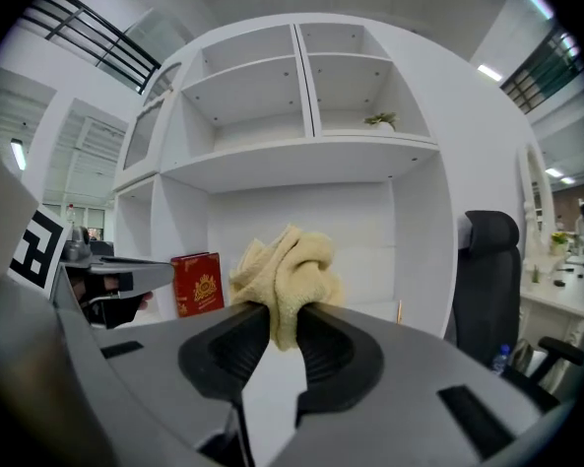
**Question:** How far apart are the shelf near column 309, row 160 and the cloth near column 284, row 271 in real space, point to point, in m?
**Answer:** 0.304 metres.

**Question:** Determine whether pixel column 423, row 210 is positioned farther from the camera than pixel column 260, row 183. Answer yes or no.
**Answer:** No.

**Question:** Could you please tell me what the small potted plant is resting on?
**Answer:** The small potted plant is on a shelf of the white cabinet.

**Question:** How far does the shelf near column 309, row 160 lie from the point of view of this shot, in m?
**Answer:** 0.326 metres.

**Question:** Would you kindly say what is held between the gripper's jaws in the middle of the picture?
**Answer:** It is a crumpled, pale yellow cloth.

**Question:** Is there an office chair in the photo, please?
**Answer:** Yes, there is an office chair in the photo.

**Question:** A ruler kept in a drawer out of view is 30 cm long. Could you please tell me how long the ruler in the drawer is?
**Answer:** 30 cm

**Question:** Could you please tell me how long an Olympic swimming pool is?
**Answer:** 50 metres

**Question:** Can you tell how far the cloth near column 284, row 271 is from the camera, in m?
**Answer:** 0.102 metres.

